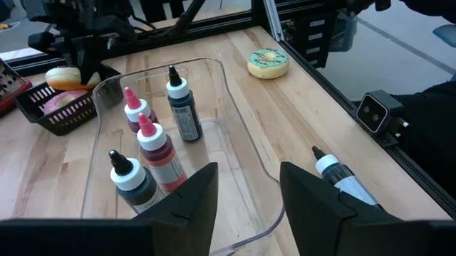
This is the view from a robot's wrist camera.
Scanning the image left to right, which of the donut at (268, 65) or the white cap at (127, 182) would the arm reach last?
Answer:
the donut
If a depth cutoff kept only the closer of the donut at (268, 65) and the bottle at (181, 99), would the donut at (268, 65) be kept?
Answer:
no
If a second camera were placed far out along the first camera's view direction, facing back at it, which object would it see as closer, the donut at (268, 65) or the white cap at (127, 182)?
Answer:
the donut
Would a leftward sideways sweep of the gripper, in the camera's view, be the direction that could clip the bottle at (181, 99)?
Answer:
yes
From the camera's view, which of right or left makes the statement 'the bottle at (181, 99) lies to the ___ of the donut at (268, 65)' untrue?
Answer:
right
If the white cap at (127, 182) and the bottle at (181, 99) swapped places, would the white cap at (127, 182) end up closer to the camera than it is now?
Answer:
no
